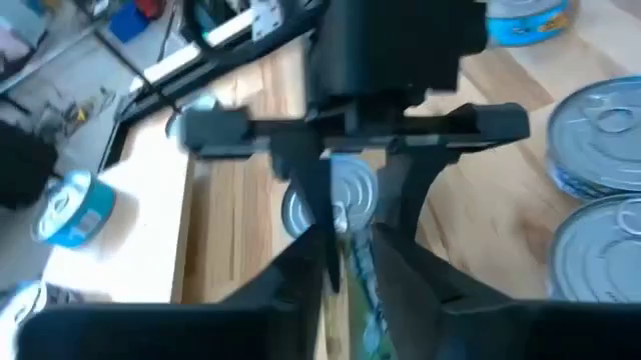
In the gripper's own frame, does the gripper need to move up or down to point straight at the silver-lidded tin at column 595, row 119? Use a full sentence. For pointing at the silver-lidded tin at column 595, row 119, the required vertical shift in the tool frame is up.
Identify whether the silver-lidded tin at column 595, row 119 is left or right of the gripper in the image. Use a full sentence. In this image, the silver-lidded tin at column 595, row 119 sits on the gripper's right.
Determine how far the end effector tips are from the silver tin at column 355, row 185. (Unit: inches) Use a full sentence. The distance separating the silver tin at column 355, row 185 from the fingertips is 5.8 inches.
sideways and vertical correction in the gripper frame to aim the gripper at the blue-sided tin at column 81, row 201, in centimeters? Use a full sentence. To center the blue-sided tin at column 81, row 201 on the tool axis, the gripper moves 26.5 centimeters to the left and 7.9 centimeters down.
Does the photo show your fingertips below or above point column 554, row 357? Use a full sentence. The fingertips appear above point column 554, row 357 in the photo.
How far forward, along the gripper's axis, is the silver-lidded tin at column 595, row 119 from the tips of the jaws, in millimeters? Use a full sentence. Counting only the direction the gripper points, the silver-lidded tin at column 595, row 119 is ahead of the jaw tips by 108 millimeters.
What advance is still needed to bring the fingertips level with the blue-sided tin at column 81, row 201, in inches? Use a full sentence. The approach-axis offset between the TCP and the blue-sided tin at column 81, row 201 is 8.4 inches.
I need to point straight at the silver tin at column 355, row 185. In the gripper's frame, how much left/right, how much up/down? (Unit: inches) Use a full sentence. To line the gripper up with the silver tin at column 355, row 185 in its own frame, it should move 0.6 inches to the right and 1.3 inches down.
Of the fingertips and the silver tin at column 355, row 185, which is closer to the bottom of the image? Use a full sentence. The fingertips are nearer the bottom of the image than the silver tin at column 355, row 185.
